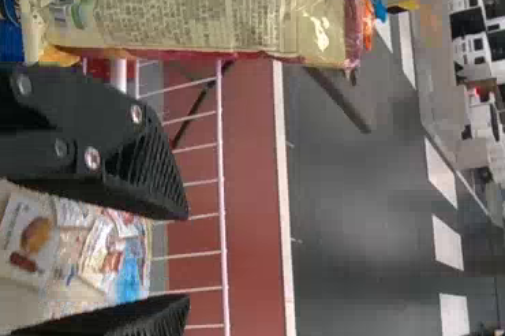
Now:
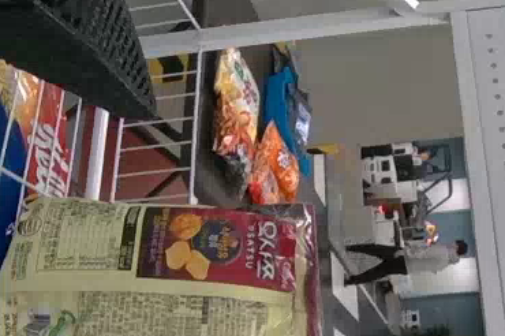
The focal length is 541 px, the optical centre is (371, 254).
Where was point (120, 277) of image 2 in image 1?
out of view
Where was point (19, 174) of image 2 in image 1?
out of view
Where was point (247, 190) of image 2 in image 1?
hidden
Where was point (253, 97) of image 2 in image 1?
out of view
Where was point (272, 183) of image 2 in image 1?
hidden
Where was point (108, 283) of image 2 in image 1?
out of view
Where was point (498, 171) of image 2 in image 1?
out of view
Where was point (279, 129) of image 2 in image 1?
out of view
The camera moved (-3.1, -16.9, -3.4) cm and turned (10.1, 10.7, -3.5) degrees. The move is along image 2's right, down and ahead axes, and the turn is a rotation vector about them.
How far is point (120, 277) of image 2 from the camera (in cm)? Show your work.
Same point in image 1: out of view, so can't triangulate
Depth by eye: about 37.9 cm
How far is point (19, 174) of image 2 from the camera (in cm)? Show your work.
Same point in image 1: out of view, so can't triangulate
Depth by eye: about 42.8 cm
